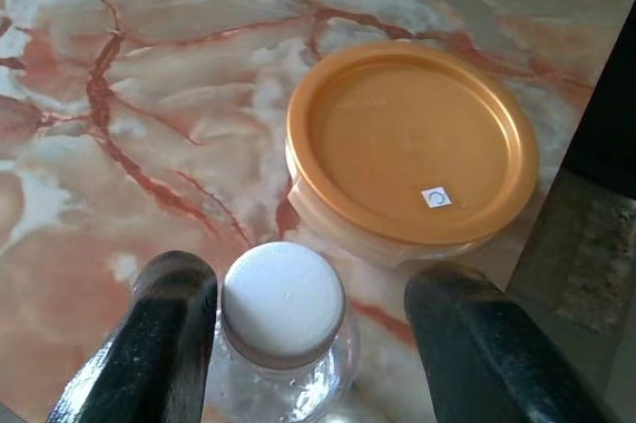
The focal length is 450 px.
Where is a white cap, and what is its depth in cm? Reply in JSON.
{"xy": [283, 302], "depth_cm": 9.9}
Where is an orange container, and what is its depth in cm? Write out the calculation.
Pixel: (411, 146)
Edge pixels: (287, 162), (536, 143)
Apparent size = sqrt((536 - 287)**2 + (162 - 143)**2) = 250 px
Real size ~ 13.0 cm
Depth = focal length * real size / apparent size = 450 * 13.0 / 250 = 23.4 cm
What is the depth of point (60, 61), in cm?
30.2
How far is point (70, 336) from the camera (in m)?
0.22
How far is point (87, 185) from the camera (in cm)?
26.1
